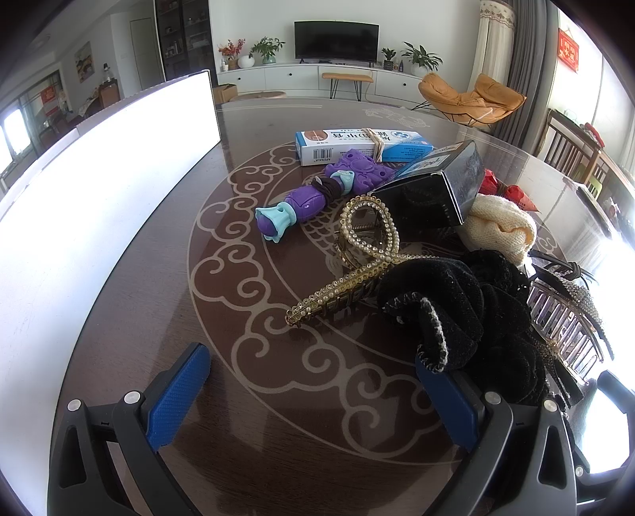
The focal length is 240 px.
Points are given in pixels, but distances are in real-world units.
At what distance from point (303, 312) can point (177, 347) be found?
7.0 cm

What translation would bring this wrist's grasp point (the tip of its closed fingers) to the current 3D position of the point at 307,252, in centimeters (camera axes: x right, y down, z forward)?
(-0.2, -4.9, 1.6)

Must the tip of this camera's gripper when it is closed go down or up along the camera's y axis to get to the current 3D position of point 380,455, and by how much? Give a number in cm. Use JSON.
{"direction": "down", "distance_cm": 4.2}

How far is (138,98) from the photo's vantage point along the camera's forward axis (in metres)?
0.115

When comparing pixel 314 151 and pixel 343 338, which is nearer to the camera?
pixel 343 338

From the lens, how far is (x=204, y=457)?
79 mm

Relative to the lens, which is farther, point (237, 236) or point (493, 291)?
point (237, 236)

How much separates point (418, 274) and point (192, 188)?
0.662ft

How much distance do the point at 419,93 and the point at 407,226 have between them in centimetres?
262.3

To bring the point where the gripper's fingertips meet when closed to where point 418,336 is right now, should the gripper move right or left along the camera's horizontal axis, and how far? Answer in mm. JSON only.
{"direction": "right", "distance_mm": 52}

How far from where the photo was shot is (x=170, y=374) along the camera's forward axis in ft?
0.255

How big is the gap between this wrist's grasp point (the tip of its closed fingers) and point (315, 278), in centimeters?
3.3

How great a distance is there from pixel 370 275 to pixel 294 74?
267.2 centimetres

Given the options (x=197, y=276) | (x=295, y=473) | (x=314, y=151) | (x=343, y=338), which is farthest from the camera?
(x=314, y=151)

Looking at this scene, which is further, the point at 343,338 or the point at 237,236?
the point at 237,236

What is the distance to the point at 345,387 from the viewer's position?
10.0 centimetres

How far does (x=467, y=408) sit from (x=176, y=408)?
102mm

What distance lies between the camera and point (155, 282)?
135 millimetres

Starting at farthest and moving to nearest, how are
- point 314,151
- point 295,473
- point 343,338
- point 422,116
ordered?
point 422,116
point 314,151
point 343,338
point 295,473

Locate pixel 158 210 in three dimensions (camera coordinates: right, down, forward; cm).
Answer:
(-13.4, -5.7, 18.0)

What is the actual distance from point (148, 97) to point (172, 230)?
118 mm

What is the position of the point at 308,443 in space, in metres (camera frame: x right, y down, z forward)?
(-0.001, 0.071, 0.085)

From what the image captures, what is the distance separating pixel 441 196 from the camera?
0.107 metres

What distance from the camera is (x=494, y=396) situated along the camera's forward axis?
60 mm

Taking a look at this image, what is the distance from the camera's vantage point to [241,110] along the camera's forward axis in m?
0.347

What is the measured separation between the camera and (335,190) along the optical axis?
15.9cm

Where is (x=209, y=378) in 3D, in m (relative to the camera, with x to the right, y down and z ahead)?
(-0.048, 0.049, 0.102)
